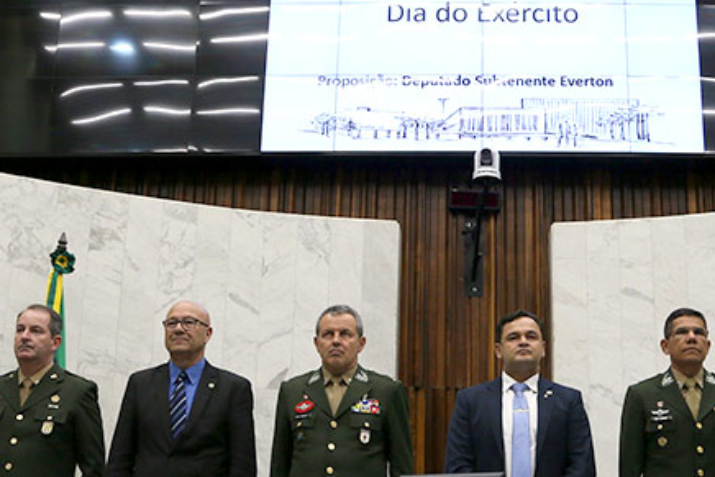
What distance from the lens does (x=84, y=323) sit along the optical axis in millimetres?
5408

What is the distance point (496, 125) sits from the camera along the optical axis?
5808 millimetres

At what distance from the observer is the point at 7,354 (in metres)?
5.34

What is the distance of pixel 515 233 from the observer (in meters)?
5.87

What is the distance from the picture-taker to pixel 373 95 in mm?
5909

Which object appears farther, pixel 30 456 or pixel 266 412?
pixel 266 412

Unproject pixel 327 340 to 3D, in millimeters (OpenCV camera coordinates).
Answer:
(-84, 291, 3311)

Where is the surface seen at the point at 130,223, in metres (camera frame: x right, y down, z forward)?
(-1.06, -0.06, 5.61)

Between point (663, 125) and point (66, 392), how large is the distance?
11.3ft

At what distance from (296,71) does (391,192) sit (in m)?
0.77

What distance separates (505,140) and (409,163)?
522 mm

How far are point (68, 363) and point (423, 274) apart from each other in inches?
69.0

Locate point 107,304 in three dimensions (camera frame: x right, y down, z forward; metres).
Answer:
(-1.14, 0.31, 5.47)

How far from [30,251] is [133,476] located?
241 cm

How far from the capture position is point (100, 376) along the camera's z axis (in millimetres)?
5348

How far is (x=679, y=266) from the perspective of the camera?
17.7 feet

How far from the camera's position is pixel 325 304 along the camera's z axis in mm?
5566

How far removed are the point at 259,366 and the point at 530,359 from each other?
87.5 inches

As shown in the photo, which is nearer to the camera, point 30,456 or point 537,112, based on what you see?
point 30,456

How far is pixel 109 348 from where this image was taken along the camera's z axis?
5.41 metres
